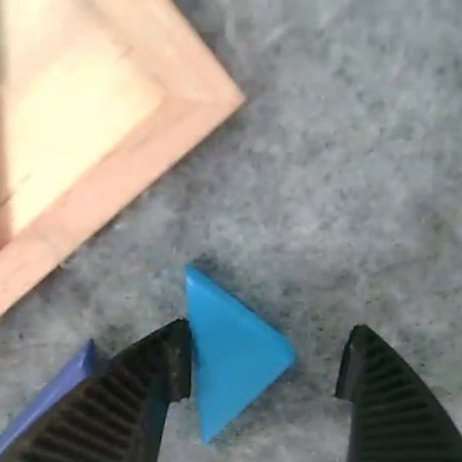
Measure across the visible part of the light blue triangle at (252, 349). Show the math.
True size ≈ 2.3 cm
Opposite edges: (194, 354), (292, 346)
Apparent size = √((292 - 194)² + (354 - 346)²) = 98 px
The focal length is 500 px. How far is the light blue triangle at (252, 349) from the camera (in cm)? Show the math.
Distance = focal length × true size / apparent size = 500 × 2.3 / 98 = 11.7 cm
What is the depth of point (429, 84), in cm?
10.4
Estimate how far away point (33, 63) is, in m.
0.097
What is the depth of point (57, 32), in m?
0.095
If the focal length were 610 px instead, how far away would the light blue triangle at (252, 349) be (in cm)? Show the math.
Distance = focal length × true size / apparent size = 610 × 2.3 / 98 = 14.3 cm
